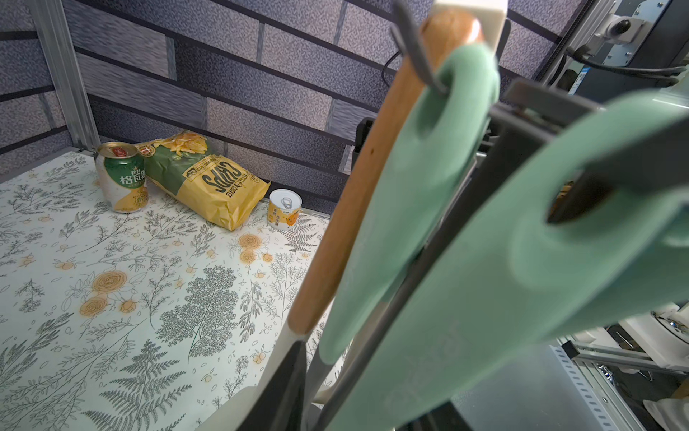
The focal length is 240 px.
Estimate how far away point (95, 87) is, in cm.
56.0
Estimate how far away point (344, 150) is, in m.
0.655
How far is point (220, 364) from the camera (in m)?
0.342
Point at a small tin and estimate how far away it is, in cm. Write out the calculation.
Position in the image: (285, 201)
Edge pixels: (278, 229), (287, 190)
Apparent span = sqrt((287 - 278)^2 + (229 - 190)^2) = 40 px
True span: about 9.1 cm
Distance = focal length * true span / apparent span = 240 * 9.1 / 40 = 54.6 cm
